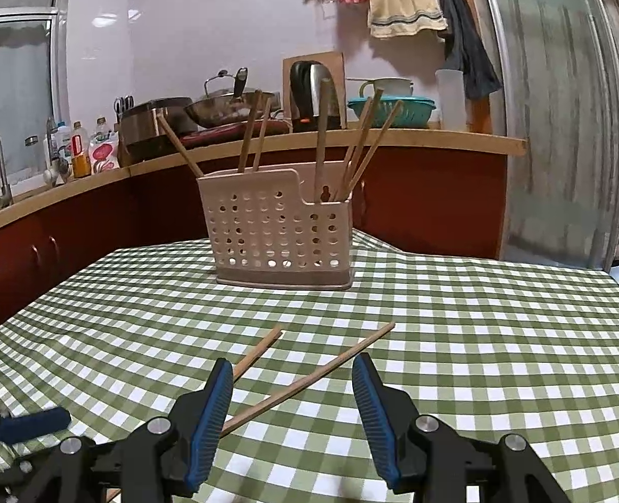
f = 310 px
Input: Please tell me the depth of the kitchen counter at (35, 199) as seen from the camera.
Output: 22.6 inches
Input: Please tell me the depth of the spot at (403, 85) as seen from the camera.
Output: 35.9 inches
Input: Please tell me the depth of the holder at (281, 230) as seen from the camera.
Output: 14.1 inches
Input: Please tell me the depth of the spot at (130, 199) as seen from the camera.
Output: 36.7 inches
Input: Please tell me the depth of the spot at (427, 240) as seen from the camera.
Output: 27.8 inches
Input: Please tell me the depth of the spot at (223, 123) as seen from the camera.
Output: 37.9 inches
